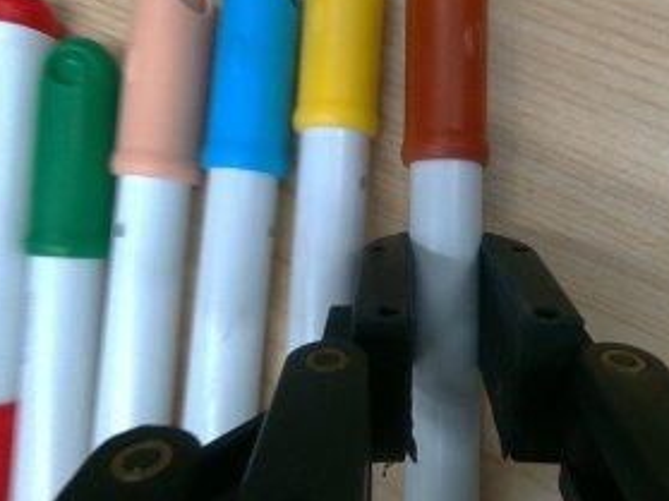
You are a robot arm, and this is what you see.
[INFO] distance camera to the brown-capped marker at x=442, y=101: 0.085 m.
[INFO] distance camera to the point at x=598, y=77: 0.109 m.
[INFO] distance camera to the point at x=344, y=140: 0.105 m.
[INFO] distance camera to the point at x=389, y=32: 0.118 m.
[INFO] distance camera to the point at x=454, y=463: 0.087 m.
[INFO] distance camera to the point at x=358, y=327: 0.071 m.
